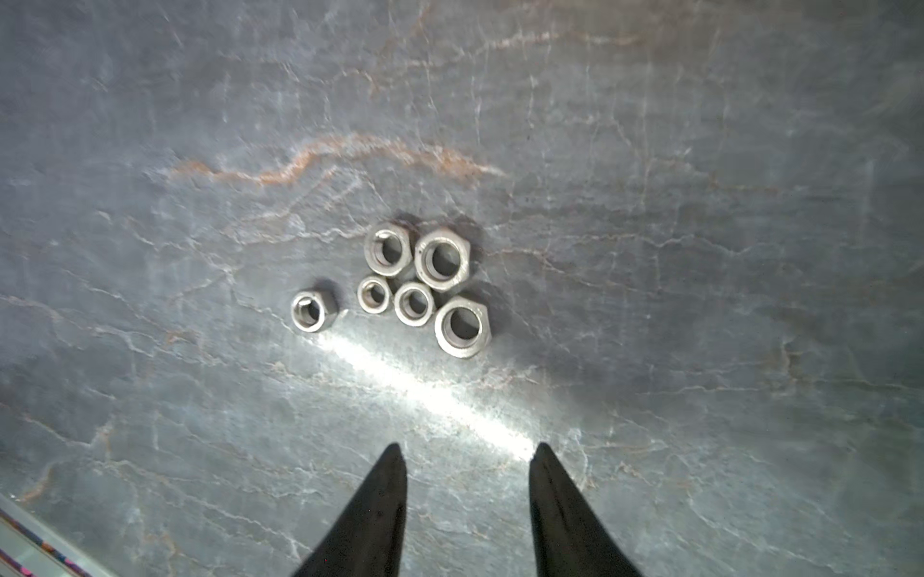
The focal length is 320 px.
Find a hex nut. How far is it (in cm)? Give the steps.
Pixel: (313, 303)
Edges: (290, 311), (338, 311)
Size in pixels = 338 - 290 = 48 px
Physical size ≈ 2.3 cm
Depth = focal length · physical size / size in pixels = 320 · 2.3 / 48 = 15.3 cm
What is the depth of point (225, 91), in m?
0.160
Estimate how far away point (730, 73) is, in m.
0.121
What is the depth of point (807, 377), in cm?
12.5
